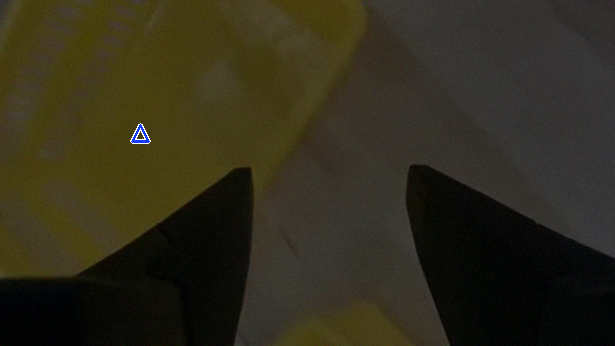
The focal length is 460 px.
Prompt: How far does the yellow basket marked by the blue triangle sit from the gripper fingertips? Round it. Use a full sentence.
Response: The distance separating the yellow basket marked by the blue triangle from the fingertips is 12 cm.

